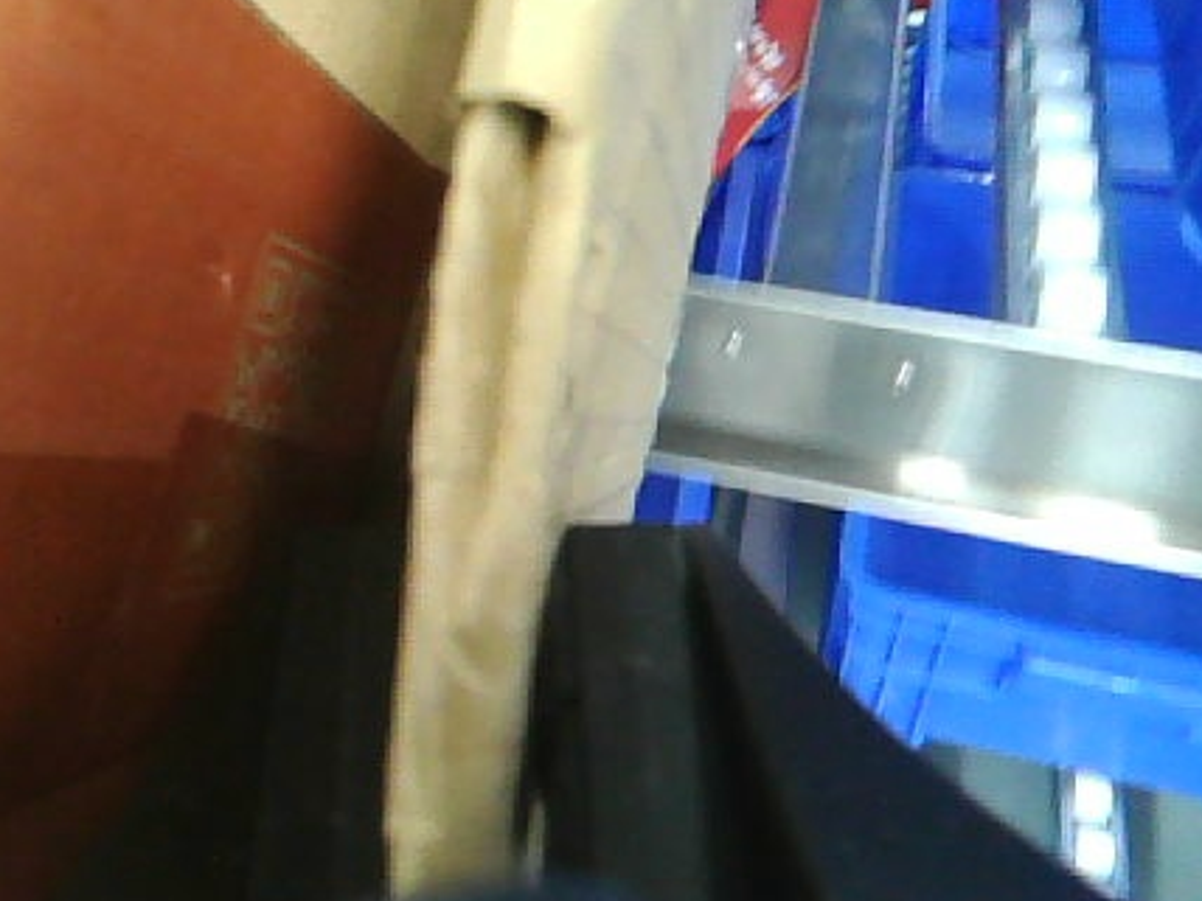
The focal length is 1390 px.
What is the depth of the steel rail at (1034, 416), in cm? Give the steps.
Real span ≈ 7.2 cm
Opposite edges: (1014, 543), (1048, 338)
Apparent span = √((1048 − 1014)² + (543 − 338)²) = 208 px
Depth = focal length × real span ÷ apparent span = 1390 × 7.2 ÷ 208 = 48.1 cm
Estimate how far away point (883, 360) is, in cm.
46.5
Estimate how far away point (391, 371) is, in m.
0.170
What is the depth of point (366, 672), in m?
0.087
